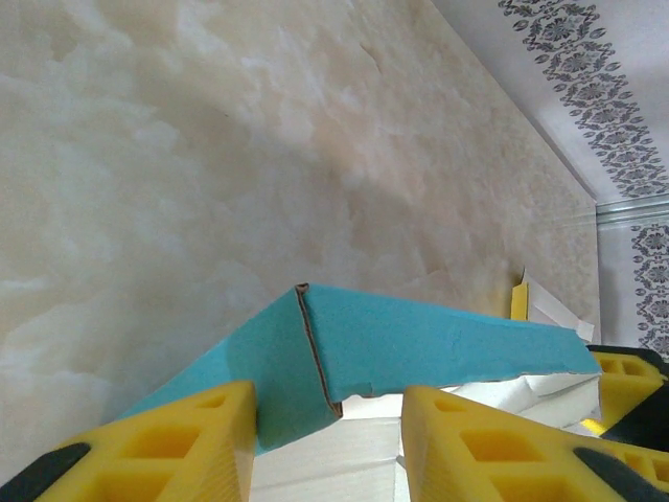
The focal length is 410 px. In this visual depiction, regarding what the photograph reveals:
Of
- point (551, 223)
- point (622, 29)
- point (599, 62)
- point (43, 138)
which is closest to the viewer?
point (43, 138)

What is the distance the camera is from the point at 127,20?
188mm

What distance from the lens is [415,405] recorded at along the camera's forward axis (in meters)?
0.083

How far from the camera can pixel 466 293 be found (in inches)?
14.77

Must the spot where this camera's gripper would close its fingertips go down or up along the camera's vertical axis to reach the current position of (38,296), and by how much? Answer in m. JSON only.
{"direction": "up", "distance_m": 0.018}

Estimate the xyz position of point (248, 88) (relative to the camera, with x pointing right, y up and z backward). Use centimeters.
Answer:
(-4.5, 9.4, -23.1)

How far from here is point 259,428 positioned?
0.096 meters

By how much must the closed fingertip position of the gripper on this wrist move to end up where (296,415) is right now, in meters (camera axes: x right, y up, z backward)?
(-0.008, -0.003, -0.002)

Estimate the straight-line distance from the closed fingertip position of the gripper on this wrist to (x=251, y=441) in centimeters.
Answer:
1.9

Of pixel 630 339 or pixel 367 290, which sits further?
pixel 630 339

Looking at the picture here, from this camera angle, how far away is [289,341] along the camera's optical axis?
103mm

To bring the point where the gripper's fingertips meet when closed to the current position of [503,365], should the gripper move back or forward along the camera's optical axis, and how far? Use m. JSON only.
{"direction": "forward", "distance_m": 0.052}

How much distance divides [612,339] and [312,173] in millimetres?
710

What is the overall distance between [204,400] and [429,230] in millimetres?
287

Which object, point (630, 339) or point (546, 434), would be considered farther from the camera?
point (630, 339)

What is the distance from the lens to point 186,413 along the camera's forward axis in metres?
0.075

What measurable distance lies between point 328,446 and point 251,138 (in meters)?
0.186

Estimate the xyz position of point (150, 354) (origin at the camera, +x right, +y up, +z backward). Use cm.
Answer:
(-7.8, -4.4, -17.9)

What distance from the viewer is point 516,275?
45.6 cm

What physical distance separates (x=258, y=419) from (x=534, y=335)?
0.442ft

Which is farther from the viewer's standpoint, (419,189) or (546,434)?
(419,189)

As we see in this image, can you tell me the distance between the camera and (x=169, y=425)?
7.1cm

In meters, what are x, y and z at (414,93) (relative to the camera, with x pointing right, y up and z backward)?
(0.074, 0.137, -0.350)

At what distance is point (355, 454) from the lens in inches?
10.51

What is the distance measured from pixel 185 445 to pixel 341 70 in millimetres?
273

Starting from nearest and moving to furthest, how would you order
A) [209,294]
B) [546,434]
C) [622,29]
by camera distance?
1. [546,434]
2. [209,294]
3. [622,29]

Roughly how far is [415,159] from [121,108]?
0.751 ft
